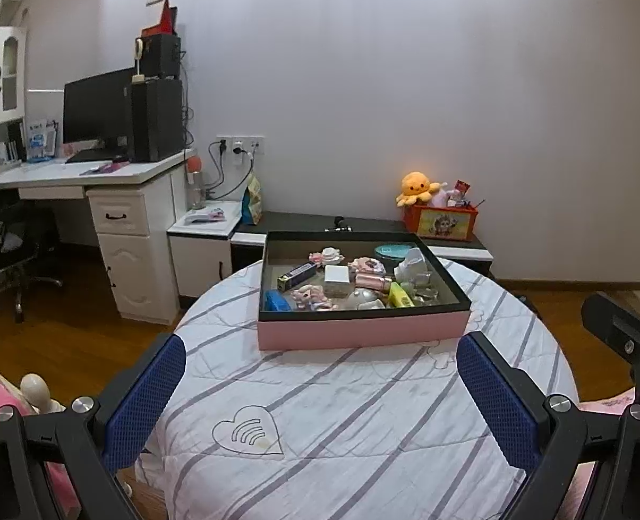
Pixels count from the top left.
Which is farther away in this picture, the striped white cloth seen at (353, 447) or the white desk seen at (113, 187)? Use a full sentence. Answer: Of the two, the striped white cloth seen at (353, 447) and the white desk seen at (113, 187), the farther is the white desk.
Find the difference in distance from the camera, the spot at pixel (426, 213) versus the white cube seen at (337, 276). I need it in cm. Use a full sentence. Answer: Relative to the white cube seen at (337, 276), the spot at pixel (426, 213) is further back by 91.1 centimeters.
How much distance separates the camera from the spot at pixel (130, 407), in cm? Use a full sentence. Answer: In camera coordinates, the spot at pixel (130, 407) has a depth of 7.1 centimeters.
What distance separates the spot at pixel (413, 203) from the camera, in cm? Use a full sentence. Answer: The spot at pixel (413, 203) lies at roughly 142.1 centimeters from the camera.
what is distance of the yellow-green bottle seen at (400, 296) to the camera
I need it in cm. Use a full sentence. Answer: The yellow-green bottle seen at (400, 296) sits 47.8 centimeters from the camera.
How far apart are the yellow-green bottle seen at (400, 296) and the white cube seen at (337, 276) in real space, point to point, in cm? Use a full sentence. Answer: From the yellow-green bottle seen at (400, 296) to the white cube seen at (337, 276) it is 10.2 centimeters.
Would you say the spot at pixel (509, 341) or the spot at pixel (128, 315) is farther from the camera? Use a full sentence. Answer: Depth comparison of the spot at pixel (509, 341) and the spot at pixel (128, 315): the farther is the spot at pixel (128, 315).
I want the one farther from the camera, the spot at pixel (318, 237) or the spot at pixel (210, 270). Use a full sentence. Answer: From the camera's viewpoint, the farther of the spot at pixel (318, 237) and the spot at pixel (210, 270) is the spot at pixel (210, 270).
